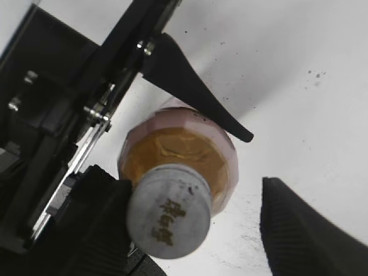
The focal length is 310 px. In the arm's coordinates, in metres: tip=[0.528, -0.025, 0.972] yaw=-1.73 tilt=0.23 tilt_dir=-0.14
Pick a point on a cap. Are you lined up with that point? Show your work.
Cap: pixel (170, 216)
Going straight down, the gripper lands at: (198, 203)
Offset right in the image ≈ -0.010 m
Offset up in the image ≈ 0.001 m
Image right, in the arm's axes = (cos(yaw), sin(yaw)) = (cos(-1.73), sin(-1.73)) = (-0.159, -0.987)
Image up, in the arm's axes = (-sin(yaw), cos(yaw)) = (0.987, -0.159)
Move = offset right × image right + offset up × image up = -0.010 × (-0.159, -0.987) + 0.001 × (0.987, -0.159) = (0.003, 0.010) m
Goal = tip + move = (0.528, -0.025) + (0.003, 0.010) = (0.531, -0.015) m
Length of the move = √(0.003² + 0.010²) = 0.010 m
Lined up (within 0.02 m)? 0.010 < 0.02, so yes
